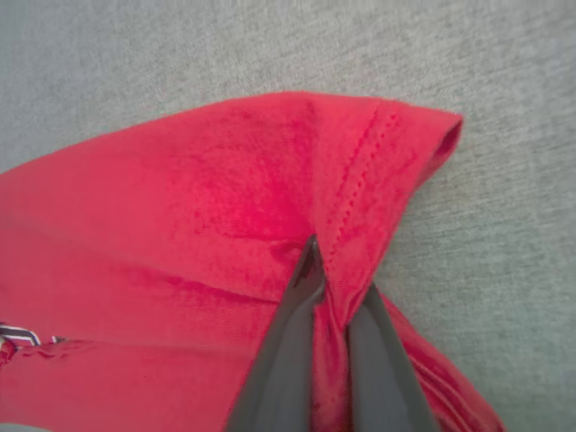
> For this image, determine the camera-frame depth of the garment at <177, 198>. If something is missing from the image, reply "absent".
approx. 12.5 centimetres
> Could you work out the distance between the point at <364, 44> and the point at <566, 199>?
approx. 7.3 centimetres
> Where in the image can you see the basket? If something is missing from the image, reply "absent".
absent
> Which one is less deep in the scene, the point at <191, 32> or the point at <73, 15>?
the point at <191, 32>
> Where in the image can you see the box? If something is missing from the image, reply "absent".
absent
